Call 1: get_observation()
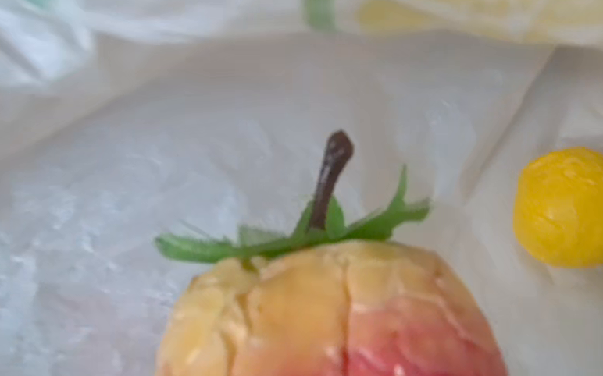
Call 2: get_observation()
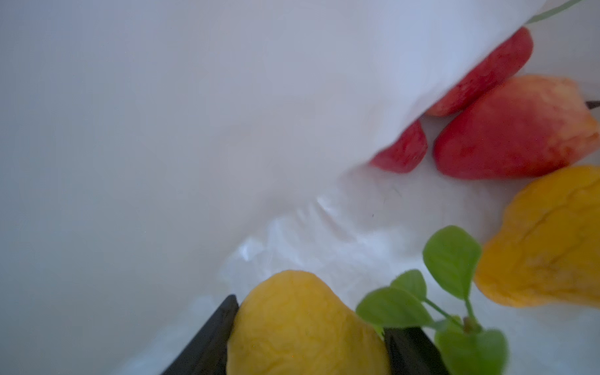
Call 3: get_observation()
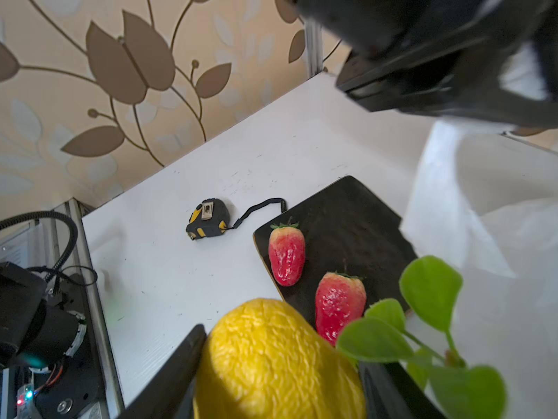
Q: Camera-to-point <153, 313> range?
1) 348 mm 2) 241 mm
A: 1
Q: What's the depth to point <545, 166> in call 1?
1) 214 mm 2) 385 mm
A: 1
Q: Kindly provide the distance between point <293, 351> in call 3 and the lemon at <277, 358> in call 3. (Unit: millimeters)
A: 6 mm
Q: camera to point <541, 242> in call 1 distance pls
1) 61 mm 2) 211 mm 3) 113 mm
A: 2
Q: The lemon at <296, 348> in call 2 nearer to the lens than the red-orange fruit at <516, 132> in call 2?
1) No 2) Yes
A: 2
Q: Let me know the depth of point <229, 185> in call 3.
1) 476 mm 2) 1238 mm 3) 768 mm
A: 1
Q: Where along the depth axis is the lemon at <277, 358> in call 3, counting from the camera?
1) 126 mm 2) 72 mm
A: 2
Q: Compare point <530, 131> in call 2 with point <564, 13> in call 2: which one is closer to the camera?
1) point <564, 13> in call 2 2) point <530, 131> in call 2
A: 2
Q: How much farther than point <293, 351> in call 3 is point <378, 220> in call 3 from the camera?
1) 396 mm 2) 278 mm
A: 2
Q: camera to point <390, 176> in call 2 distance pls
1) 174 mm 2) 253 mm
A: 1
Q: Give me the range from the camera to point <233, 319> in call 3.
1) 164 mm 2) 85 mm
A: 2
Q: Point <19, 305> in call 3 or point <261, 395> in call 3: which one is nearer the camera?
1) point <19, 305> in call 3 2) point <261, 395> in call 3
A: 2
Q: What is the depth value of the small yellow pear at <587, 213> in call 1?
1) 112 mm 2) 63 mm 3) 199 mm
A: 3
